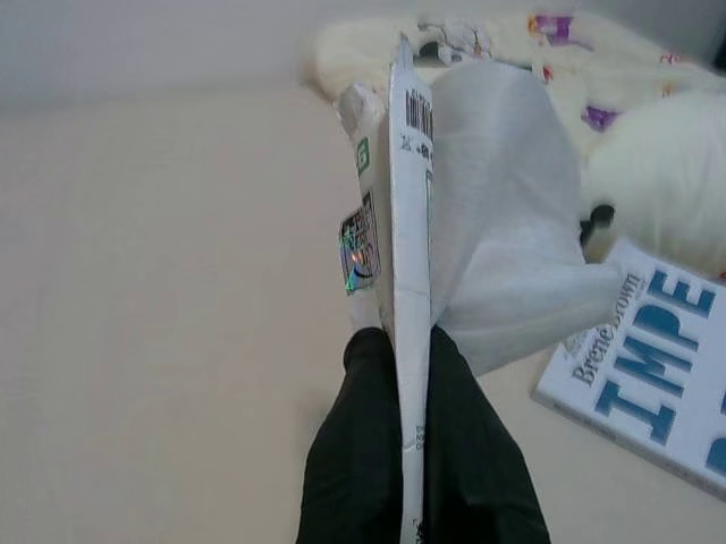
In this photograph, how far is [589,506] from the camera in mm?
239

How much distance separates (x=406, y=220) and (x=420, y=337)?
0.080ft

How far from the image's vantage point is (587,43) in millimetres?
809

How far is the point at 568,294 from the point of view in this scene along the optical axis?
4.91 inches

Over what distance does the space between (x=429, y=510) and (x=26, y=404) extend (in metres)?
0.310

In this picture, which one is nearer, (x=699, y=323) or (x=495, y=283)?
(x=495, y=283)

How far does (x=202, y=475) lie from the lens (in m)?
0.247

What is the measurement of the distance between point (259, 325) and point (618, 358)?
0.241 m

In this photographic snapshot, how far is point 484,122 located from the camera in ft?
0.414

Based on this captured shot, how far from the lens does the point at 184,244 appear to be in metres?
0.411

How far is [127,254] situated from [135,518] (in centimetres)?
23.6

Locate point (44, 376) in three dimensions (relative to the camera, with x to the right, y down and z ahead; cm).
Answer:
(-20.6, 6.8, 29.6)

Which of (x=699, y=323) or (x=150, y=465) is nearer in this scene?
(x=150, y=465)

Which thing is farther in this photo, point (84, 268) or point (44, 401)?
point (84, 268)

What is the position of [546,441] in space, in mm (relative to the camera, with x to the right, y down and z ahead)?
(103, 98, 266)

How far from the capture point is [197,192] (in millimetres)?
482

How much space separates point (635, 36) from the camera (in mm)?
832

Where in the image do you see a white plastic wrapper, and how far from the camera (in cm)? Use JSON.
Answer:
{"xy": [454, 215], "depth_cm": 12.0}
